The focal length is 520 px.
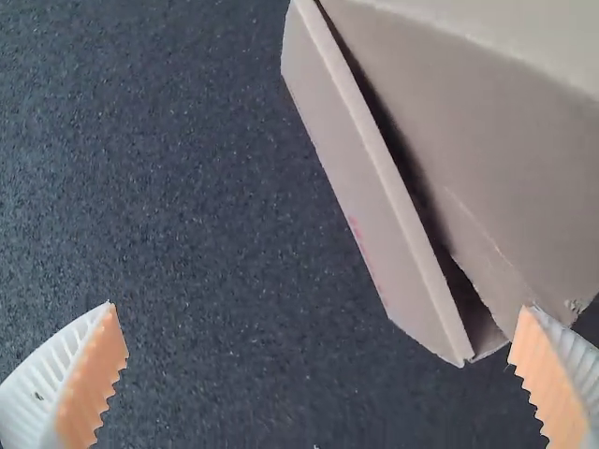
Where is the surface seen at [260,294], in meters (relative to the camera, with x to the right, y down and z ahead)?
(-0.028, 0.027, 0.229)

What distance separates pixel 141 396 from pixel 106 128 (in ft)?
0.418

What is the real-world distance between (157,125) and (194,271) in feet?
0.226

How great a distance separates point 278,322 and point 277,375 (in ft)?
0.084

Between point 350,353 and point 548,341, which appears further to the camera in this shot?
point 350,353

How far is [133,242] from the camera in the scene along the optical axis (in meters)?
0.221

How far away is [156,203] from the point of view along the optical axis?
0.222 meters

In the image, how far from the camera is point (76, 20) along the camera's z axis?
214mm

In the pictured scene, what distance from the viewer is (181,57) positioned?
0.223 meters

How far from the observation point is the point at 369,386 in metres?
0.236

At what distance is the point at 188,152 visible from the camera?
0.224 meters

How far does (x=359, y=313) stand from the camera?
0.235m

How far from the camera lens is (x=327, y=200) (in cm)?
23.3

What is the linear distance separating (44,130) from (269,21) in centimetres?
12.3

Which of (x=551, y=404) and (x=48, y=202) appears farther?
(x=48, y=202)

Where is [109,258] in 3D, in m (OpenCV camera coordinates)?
(-0.098, 0.011, 0.219)

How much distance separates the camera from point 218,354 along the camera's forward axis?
0.227m

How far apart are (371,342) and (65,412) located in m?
0.169

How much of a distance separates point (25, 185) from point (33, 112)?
0.121 feet

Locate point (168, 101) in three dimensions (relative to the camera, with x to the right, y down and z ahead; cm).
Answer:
(-7.1, -6.1, 22.2)

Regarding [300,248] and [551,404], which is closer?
[551,404]
